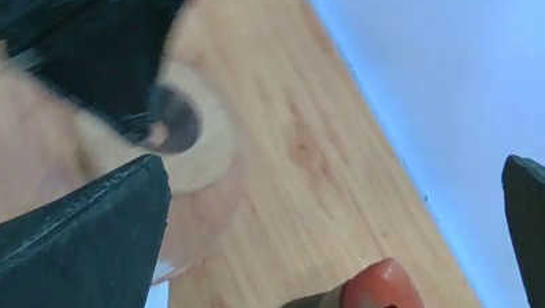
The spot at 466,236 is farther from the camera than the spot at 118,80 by 49.5 cm.
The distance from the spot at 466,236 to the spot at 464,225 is 1.4 cm.
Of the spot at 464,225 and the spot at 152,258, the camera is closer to the spot at 152,258.
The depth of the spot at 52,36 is 23.1 cm.
